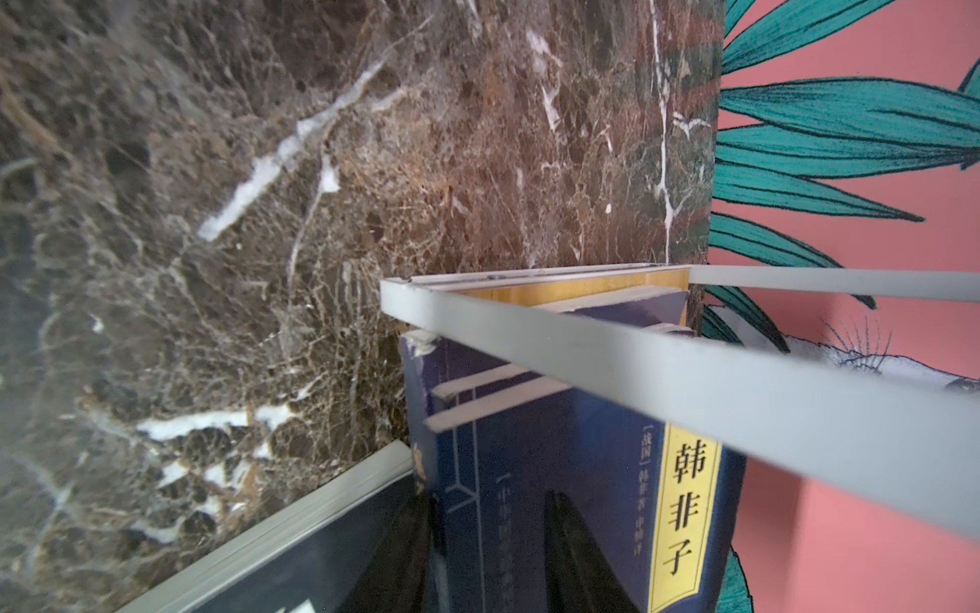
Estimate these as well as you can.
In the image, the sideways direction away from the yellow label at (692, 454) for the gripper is left.
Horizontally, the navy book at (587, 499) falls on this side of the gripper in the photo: right
